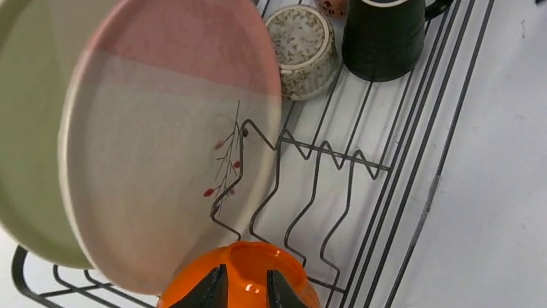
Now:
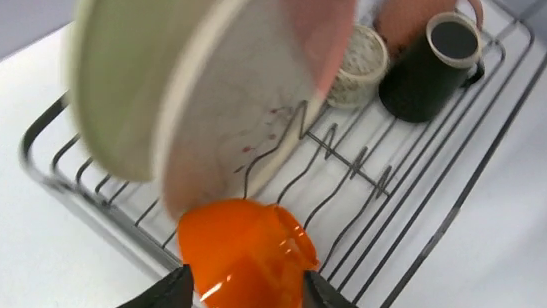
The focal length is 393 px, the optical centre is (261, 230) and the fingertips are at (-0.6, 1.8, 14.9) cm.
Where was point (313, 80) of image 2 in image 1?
[253, 91]
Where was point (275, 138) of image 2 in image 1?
[239, 165]
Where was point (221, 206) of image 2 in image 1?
[196, 265]
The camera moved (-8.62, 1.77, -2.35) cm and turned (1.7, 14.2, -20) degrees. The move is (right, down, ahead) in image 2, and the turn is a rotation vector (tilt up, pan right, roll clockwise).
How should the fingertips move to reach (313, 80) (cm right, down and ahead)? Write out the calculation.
In image 1: (253, 91)
Lens distortion: small
Corrected for the turn = (253, 91) rotated by (-1.7, -14.2, 20) degrees = (203, 90)
Disparity in x = 203 - 313 = -110 px
Pixels from centre = 203 - 261 = -58 px
Depth = (focal length · move right - pixels from centre · move ahead) / disparity = (393 · (-8.62) - (-58) · (-2.35)) / (-110) = (-3387.66 - 136.3) / (-110) = -3523.96 / (-110) = 32.0 cm
Right of the camera = (x - centre x) · depth / focal length = (313 - 261) · 32.0 / 393 = 4.2 cm
Down from the camera = (y - centre y) · depth / focal length = (80 - 230) · 32.0 / 393 = -12.2 cm
From the fingertips = (right, down, depth) - fingertips = (4.2, -12.2, 32.0) - (-0.6, 1.8, 14.9) = (4.8, -14.0, 17.1) cm
Between the fingers? no
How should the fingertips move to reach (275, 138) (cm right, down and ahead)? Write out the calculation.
In image 1: (239, 165)
Lens distortion: small
Corrected for the turn = (239, 165) rotated by (-1.7, -14.2, 20) degrees = (163, 154)
Disparity in x = 163 - 275 = -112 px
Pixels from centre = 163 - 261 = -98 px
Depth = (focal length · move right - pixels from centre · move ahead) / disparity = (393 · (-8.62) - (-98) · (-2.35)) / (-112) = (-3387.66 - 230.3) / (-112) = -3617.96 / (-112) = 32.3 cm
Right of the camera = (x - centre x) · depth / focal length = (275 - 261) · 32.3 / 393 = 1.2 cm
Down from the camera = (y - centre y) · depth / focal length = (138 - 230) · 32.3 / 393 = -7.6 cm
From the fingertips = (right, down, depth) - fingertips = (1.2, -7.6, 32.3) - (-0.6, 1.8, 14.9) = (1.8, -9.4, 17.4) cm
Between the fingers? no
